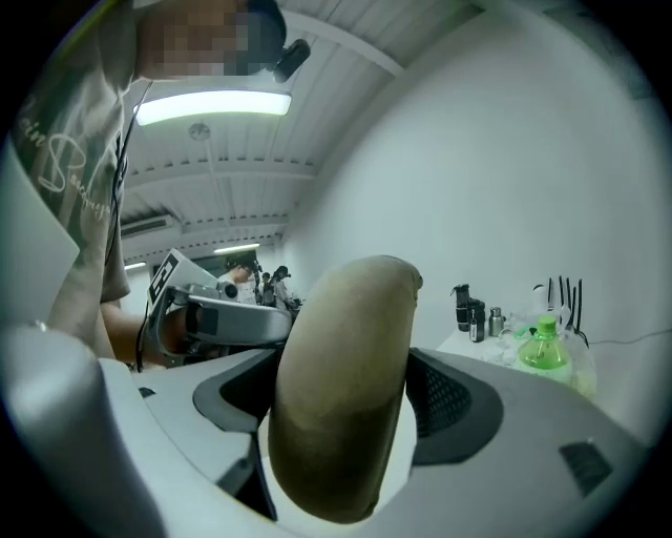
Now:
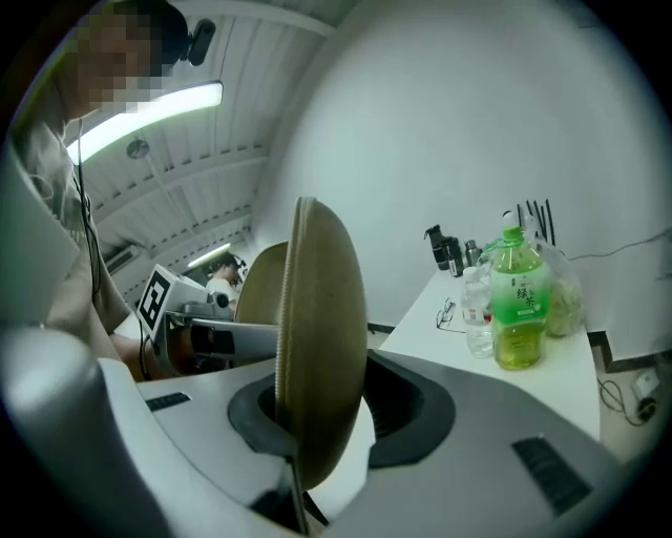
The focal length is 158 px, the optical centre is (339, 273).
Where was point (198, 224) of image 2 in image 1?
[236, 217]
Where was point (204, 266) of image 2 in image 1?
[227, 257]
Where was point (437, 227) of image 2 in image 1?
[466, 286]
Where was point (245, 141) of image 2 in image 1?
[299, 155]
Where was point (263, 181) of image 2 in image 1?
[306, 197]
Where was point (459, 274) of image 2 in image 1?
[478, 340]
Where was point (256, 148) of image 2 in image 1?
[307, 165]
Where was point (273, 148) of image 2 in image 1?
[323, 170]
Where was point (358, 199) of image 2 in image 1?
[393, 238]
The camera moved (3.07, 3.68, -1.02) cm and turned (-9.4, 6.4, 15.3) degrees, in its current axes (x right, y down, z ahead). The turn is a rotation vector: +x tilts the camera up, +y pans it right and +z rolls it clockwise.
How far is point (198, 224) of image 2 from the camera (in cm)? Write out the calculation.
Same point in image 1: (236, 217)
Lens distortion: too large to triangulate
Estimated depth ~ 275.4 cm
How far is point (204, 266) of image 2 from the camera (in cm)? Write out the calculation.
Same point in image 1: (227, 257)
Lens distortion: too large to triangulate
Estimated depth ~ 406.8 cm
